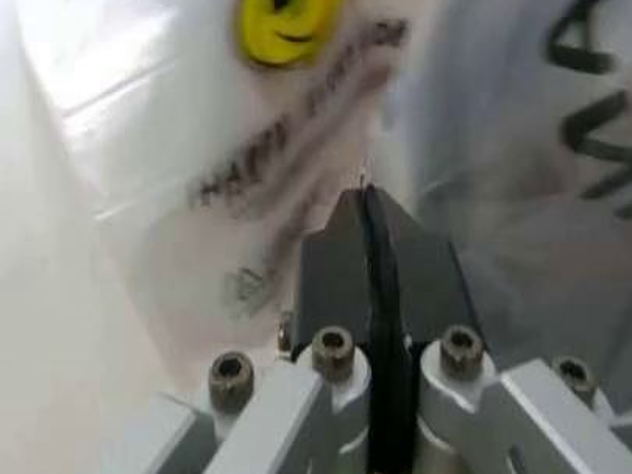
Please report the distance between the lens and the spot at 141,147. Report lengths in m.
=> 0.299 metres
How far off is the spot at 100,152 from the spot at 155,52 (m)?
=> 0.054 metres
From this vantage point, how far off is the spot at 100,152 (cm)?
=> 29.3 centimetres
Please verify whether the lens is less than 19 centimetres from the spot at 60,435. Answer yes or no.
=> no
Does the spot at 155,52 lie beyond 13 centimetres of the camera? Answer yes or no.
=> yes
